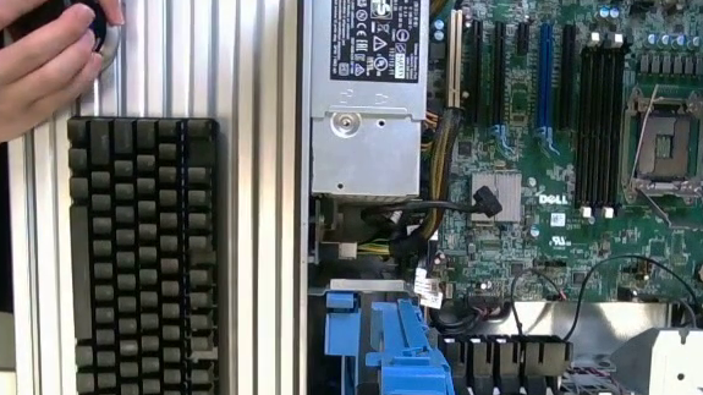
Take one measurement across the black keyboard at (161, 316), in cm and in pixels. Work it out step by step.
Actual size: about 11.9 cm
Endpoints: (75, 318), (217, 315)
Size in the image = sqrt((217 - 75)^2 + (318 - 315)^2) = 142 px
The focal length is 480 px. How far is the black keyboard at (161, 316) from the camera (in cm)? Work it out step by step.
Depth = focal length * actual size / size in the image = 480 * 11.9 / 142 = 40.2 cm
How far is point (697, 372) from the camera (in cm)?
36.9
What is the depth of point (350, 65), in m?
0.27
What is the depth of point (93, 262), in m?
0.41
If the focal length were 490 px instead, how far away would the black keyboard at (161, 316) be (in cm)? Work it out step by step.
Depth = focal length * actual size / size in the image = 490 * 11.9 / 142 = 41.1 cm
